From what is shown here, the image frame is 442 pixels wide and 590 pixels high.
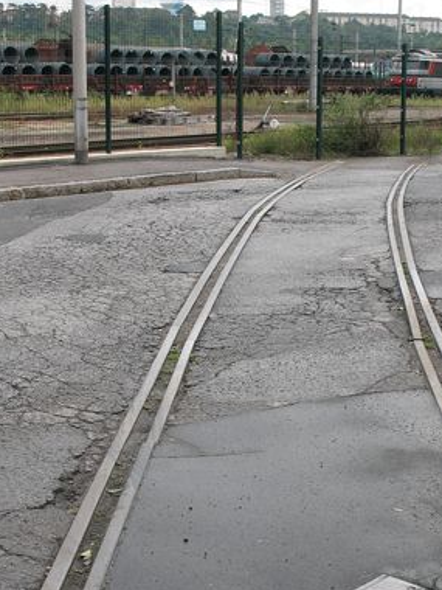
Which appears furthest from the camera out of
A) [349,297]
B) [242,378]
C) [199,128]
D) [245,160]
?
[199,128]

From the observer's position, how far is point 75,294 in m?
10.6

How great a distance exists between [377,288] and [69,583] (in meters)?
6.60

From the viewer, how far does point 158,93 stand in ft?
168

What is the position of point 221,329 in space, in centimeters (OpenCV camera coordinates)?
(0, 28, 920)

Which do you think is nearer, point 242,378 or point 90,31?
point 242,378

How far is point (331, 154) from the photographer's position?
86.4 feet

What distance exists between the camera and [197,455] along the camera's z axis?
6265 millimetres

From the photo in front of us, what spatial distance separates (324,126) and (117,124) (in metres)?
10.9

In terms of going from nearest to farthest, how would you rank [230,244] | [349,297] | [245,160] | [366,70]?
[349,297]
[230,244]
[245,160]
[366,70]

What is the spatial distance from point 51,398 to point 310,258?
5.57m

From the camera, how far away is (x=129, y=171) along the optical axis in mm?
20863

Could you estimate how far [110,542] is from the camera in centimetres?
510

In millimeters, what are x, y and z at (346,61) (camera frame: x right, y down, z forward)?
(7603, -14133, 69801)

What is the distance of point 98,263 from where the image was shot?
12230mm

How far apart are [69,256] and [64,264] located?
0.49 m

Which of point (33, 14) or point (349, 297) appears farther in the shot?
point (33, 14)

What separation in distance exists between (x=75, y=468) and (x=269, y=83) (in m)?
54.3

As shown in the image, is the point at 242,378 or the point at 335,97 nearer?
the point at 242,378

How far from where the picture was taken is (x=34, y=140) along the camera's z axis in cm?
2724

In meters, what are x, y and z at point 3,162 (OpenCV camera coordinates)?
(-3.96, -2.42, 21.43)

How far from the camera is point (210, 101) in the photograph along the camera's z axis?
48.9m

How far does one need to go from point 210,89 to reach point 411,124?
2369 centimetres
